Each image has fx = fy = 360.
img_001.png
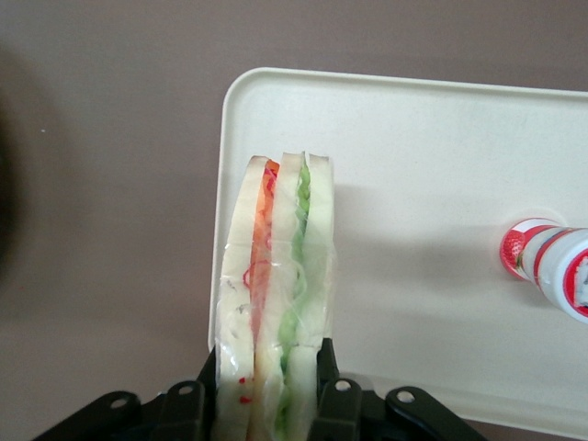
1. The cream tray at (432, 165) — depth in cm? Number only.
28.0
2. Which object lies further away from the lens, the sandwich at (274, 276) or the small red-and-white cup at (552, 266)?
small red-and-white cup
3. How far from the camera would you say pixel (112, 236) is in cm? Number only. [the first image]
32.6
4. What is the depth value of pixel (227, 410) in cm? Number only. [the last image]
12.2
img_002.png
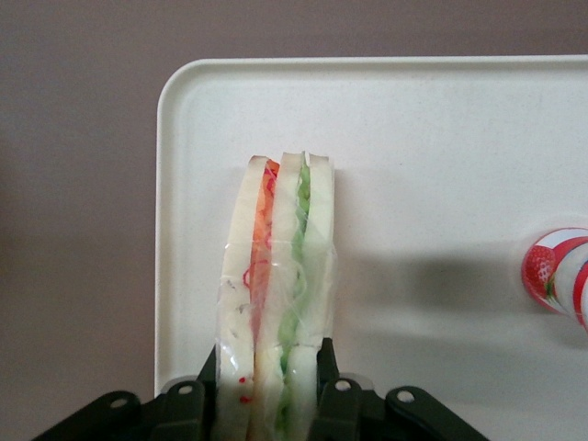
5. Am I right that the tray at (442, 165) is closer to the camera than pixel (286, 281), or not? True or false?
false
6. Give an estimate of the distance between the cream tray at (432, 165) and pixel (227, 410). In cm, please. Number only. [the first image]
23.3
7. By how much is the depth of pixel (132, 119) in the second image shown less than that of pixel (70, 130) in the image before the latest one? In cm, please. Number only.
6.7
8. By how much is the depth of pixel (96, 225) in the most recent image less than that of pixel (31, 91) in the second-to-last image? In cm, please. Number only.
5.4
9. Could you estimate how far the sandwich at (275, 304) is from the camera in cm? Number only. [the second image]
14.4
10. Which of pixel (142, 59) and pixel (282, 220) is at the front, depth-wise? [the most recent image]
pixel (282, 220)
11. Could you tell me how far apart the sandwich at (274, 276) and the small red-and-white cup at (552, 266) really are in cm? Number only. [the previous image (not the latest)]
16.8
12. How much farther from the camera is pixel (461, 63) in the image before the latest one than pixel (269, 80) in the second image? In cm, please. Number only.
4.0
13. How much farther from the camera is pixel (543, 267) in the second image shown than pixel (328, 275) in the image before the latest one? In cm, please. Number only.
3.0
